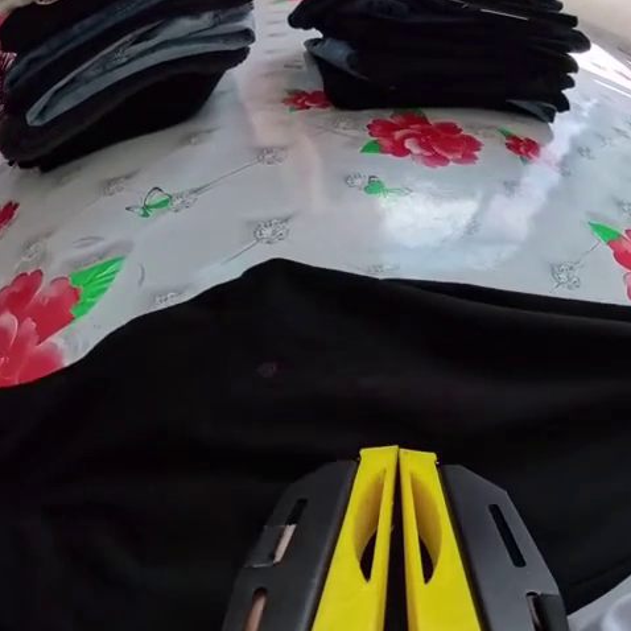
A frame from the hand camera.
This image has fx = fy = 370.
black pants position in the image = (295, 428)
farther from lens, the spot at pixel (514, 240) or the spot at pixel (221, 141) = spot at pixel (221, 141)
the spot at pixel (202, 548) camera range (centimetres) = 19.2
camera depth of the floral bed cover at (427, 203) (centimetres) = 40.5
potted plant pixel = not visible
